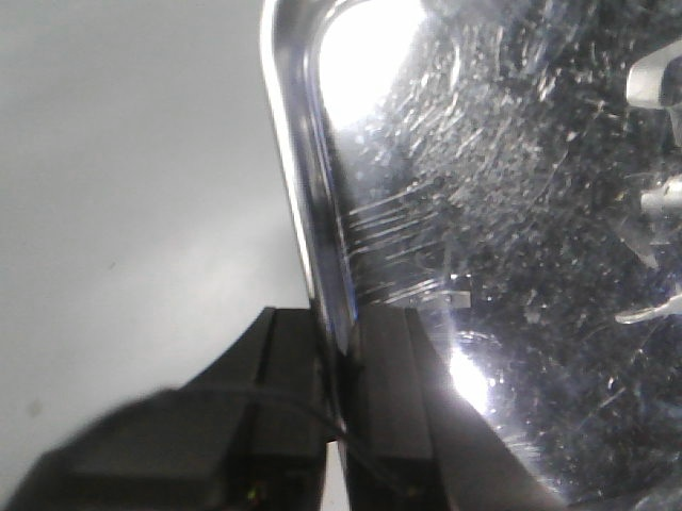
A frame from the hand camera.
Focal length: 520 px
Which is the far one, the spot at (426, 391) or the spot at (356, 127)? Answer: spot at (356, 127)
Find the real distance, not the image one, between the spot at (581, 377) and the silver tray located at (512, 266). I need it in mm. No need to be exact. Leave out the unit. Answer: 36
i need the depth for the silver tray located at (512, 266)
I need it in mm. No need to be exact. Leave out the unit. Answer: 142
Compute the depth of the spot at (581, 377) in camera coordinates. I need it in mm. No need to be exact. Leave out the unit. Answer: 145
Estimate depth: the spot at (681, 75). I need it in mm. No need to be exact. Leave out the unit. Answer: 134
distance from camera to the spot at (599, 241)? I need it in mm. No need to be exact. Leave out the unit. Answer: 141
what is distance between the spot at (599, 241) and the spot at (356, 127)
I need it in mm. No need to be exact. Leave out the unit. Answer: 71
Give me the range from the camera to the spot at (424, 18). I need it in mm. No need to be exact. Leave out the unit. Answer: 132
